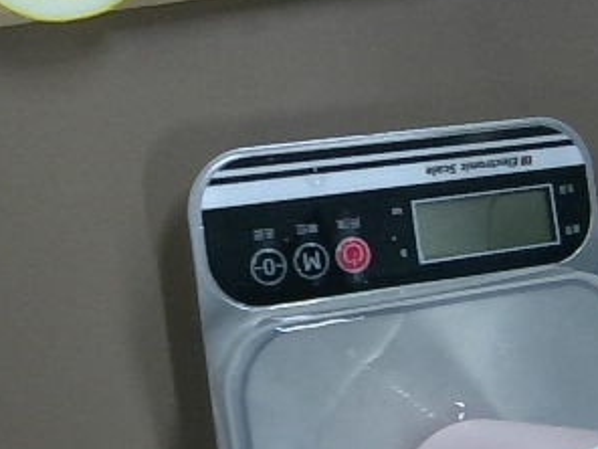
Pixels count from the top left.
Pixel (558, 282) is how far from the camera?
approx. 318 millimeters
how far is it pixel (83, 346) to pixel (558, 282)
approx. 158 millimeters
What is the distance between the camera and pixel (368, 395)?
approx. 296 millimeters
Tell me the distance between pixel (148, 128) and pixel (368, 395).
approx. 112 millimeters
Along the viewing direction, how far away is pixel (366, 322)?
approx. 296 millimeters
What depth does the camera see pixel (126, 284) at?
approx. 308 millimeters
